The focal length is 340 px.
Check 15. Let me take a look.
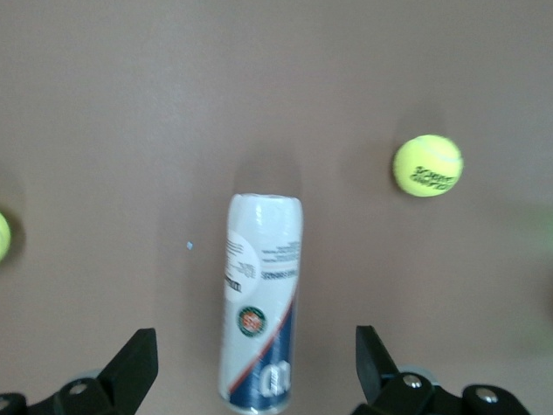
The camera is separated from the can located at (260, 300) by 0.316 m.
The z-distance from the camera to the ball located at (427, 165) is 0.348 m.
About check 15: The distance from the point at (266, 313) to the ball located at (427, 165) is 0.221 m.
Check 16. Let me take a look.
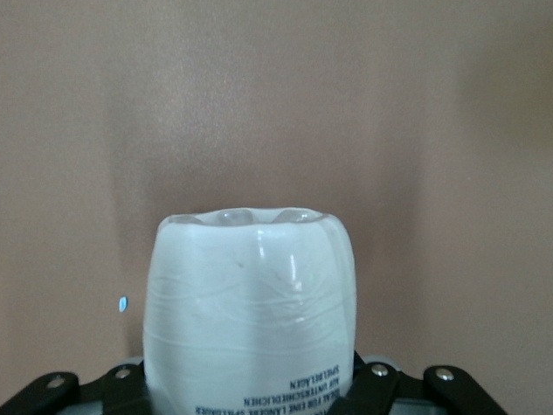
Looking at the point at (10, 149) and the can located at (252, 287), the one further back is the point at (10, 149).
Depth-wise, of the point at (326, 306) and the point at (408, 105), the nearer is the point at (326, 306).
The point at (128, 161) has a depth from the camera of 0.152 m.
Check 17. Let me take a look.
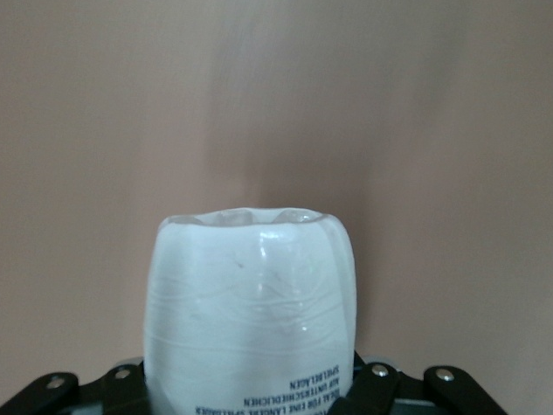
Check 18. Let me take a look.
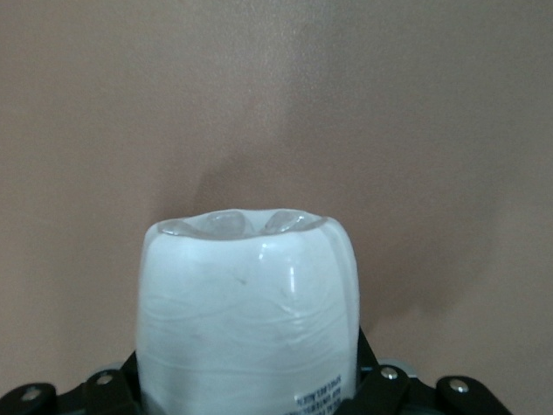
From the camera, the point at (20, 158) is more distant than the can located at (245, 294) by 0.041 m.
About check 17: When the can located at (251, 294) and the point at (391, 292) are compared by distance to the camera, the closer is the can located at (251, 294).
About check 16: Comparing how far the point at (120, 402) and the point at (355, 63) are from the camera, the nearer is the point at (120, 402).
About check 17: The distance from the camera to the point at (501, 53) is 0.203 m.
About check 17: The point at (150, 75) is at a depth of 0.203 m.
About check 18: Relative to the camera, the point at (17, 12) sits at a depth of 0.147 m.
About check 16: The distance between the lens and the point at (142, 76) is 0.149 m.
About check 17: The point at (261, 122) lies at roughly 0.211 m from the camera.
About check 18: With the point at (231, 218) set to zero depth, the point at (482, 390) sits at -0.050 m.
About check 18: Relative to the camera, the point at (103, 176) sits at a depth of 0.154 m.
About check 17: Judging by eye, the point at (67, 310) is 0.240 m from the camera.
